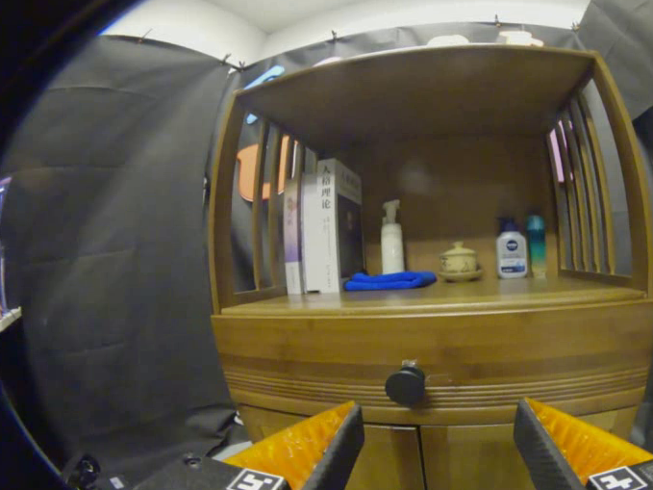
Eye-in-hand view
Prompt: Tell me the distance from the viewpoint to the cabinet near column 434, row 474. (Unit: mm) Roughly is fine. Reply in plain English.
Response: It's about 254 mm away.

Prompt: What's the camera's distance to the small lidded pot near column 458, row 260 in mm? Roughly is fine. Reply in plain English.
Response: Somewhere near 569 mm.

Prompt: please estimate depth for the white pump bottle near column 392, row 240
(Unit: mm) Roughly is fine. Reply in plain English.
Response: 650 mm, roughly.

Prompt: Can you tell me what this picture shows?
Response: A gripper with two orange-padded fingers faces a wooden cabinet that has books, a cloth, bottles and a small lidded cup on its open shelf.

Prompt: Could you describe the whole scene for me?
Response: A wooden cabinet with slatted sides stands in front of dark fabric hung along the walls. Its open shelf holds upright books, a folded blue cloth, a white pump bottle, a small lidded cup and two more bottles, with a closed drawer below. Two gripper fingers with orange pads reach in from the bottom of the view.

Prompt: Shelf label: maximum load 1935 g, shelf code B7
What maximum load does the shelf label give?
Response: The label gives a maximum load of 1935 g.

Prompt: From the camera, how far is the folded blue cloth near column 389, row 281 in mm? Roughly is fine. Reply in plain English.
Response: Somewhere near 538 mm.

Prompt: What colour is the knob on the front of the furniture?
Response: Black.

